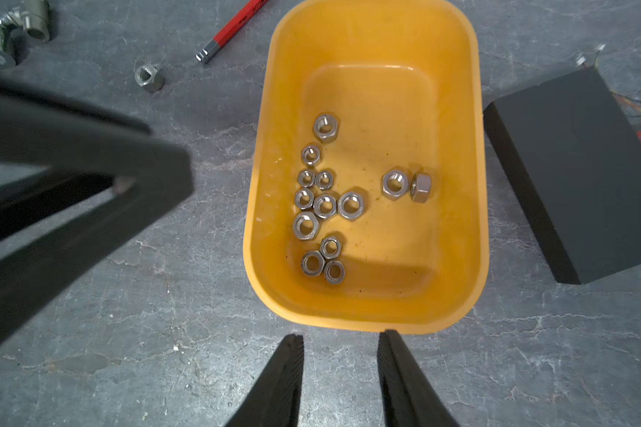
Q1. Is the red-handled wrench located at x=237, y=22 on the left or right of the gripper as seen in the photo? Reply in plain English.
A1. With respect to the fingers, the red-handled wrench located at x=237, y=22 is located on the left.

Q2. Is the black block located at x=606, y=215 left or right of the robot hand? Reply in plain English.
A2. To reach the black block located at x=606, y=215, the hand has to go right.

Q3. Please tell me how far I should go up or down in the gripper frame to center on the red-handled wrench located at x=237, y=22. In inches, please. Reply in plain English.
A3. The TCP, moving up or down in the tool frame to center on the red-handled wrench located at x=237, y=22, needs to go 5.8 inches up.

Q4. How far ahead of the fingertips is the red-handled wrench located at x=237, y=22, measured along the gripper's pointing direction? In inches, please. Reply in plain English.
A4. Only counting the approach direction, the red-handled wrench located at x=237, y=22 is forward of the fingertip plane by 11.1 inches.

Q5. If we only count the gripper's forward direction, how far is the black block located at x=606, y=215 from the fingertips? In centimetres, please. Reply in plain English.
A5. The black block located at x=606, y=215 lies ahead of the gripper tips, along the gripper axis, by 11.8 centimetres.

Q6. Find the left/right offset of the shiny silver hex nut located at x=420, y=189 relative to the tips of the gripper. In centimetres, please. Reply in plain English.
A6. The off-center distance of the shiny silver hex nut located at x=420, y=189 from the gripper centerline is 6.7 centimetres to the right.

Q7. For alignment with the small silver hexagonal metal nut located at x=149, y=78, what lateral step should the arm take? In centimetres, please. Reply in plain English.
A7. Measured sideways from the fingers, the position of the small silver hexagonal metal nut located at x=149, y=78 is 22.3 centimetres to the left.

